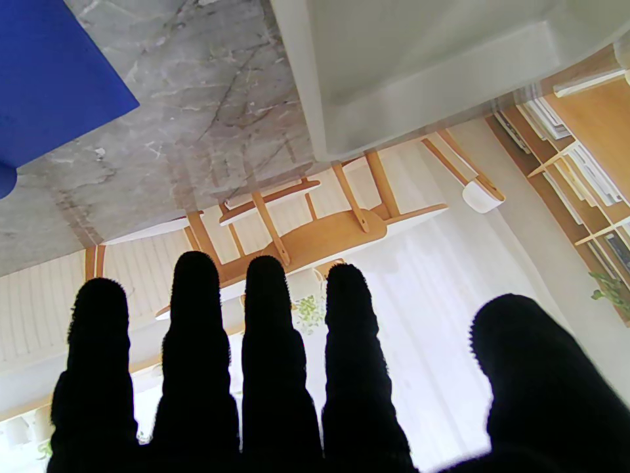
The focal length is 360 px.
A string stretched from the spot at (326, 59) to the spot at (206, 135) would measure 0.104 meters.
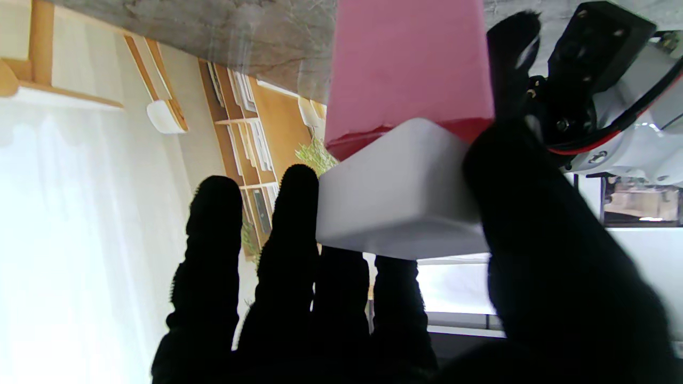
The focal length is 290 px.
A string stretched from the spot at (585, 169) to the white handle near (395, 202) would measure 0.224 meters.
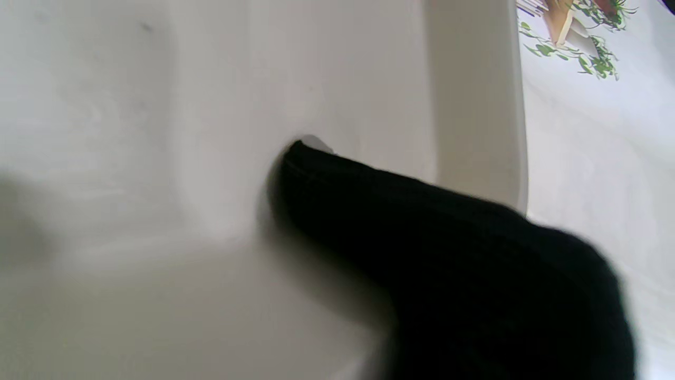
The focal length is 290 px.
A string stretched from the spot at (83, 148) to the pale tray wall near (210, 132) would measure 0.038 meters.
